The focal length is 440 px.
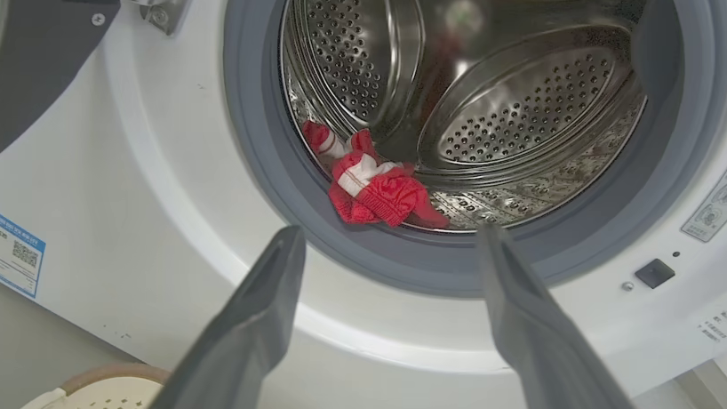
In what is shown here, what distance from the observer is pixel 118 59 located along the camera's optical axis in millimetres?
328

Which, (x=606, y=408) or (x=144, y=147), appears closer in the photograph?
(x=606, y=408)

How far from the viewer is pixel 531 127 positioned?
0.699 metres

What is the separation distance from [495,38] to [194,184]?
47.2 cm

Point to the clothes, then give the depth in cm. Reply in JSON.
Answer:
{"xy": [375, 190], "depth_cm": 39.2}

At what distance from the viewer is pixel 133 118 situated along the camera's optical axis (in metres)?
0.351

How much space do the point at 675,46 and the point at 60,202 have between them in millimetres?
501

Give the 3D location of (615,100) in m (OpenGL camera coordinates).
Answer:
(0.388, 0.162, -0.646)

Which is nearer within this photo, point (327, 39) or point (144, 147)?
point (144, 147)

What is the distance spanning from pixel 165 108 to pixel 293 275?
0.992 ft

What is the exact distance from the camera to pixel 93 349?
1.749 feet

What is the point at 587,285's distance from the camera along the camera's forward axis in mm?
354

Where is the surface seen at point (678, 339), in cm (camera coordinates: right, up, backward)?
(25.9, -11.1, -33.5)

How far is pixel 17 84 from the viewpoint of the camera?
0.254m

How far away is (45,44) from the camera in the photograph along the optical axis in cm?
24.9

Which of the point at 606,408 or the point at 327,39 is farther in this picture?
the point at 327,39

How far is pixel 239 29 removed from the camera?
30.5 centimetres

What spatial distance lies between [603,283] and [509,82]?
405mm
